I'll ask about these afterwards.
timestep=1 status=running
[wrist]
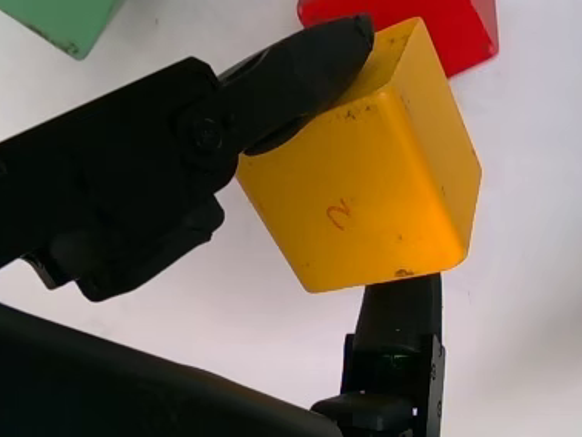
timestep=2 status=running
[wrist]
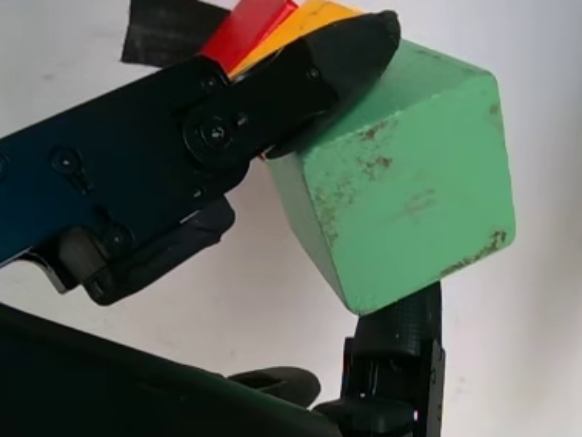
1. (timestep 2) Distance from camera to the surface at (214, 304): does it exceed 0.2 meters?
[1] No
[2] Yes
[2] Yes
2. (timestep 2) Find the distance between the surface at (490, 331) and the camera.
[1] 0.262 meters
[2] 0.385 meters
[2] 0.385 meters
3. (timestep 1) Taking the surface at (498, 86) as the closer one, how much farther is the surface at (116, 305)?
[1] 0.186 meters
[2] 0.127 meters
[1] 0.186 meters
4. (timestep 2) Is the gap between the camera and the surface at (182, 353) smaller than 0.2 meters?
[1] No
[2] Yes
[1] No
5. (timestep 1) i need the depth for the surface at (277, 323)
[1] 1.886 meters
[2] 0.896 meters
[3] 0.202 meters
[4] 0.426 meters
[4] 0.426 meters
